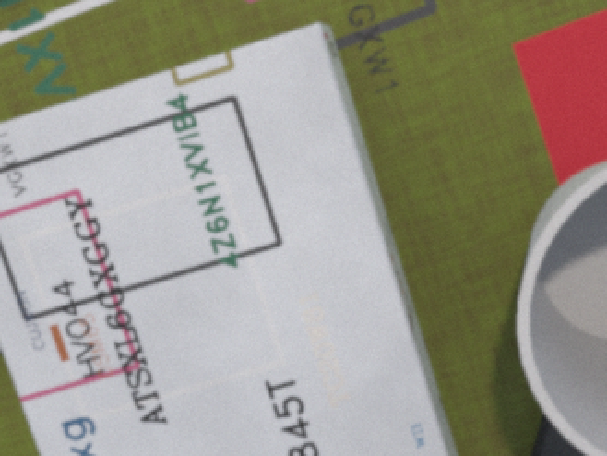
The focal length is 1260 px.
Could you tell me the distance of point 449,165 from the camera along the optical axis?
42.2 cm

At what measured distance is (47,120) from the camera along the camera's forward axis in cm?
36.8

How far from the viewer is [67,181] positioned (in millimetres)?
370

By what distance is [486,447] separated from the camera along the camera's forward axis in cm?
43.4

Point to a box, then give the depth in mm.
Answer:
[240,421], 377 mm

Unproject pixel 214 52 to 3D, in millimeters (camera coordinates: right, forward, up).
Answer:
(-29, 422, 57)

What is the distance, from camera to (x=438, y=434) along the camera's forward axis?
0.373m

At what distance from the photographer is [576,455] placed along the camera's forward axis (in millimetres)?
424

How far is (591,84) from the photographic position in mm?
415

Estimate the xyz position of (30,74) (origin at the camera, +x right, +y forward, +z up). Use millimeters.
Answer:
(-91, 428, 51)

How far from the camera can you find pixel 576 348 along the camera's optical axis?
1.310 ft
